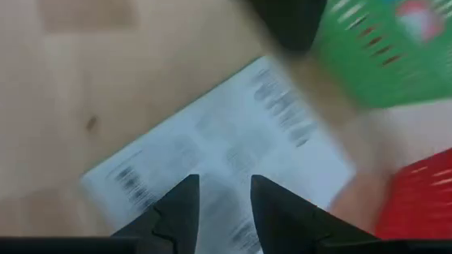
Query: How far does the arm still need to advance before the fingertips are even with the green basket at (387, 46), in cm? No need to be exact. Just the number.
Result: 5
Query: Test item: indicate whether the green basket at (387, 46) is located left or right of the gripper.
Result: right
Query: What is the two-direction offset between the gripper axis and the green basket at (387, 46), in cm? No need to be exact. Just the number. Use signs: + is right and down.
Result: (9, -5)
